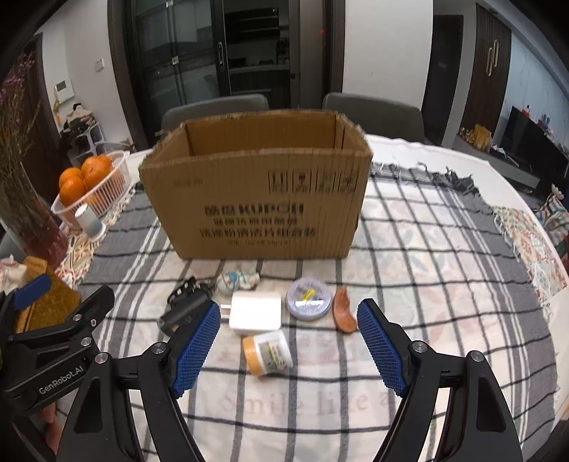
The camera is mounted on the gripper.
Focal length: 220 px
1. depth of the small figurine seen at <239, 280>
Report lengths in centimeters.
about 24.9 centimeters
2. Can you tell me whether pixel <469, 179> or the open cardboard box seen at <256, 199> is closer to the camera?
the open cardboard box seen at <256, 199>
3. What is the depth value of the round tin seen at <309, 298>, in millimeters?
about 229 millimeters
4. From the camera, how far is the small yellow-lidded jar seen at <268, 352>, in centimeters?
about 17.1 centimeters
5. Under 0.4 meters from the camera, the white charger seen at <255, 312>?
yes
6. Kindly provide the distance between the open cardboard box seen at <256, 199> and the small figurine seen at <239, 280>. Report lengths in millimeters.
about 99 millimeters
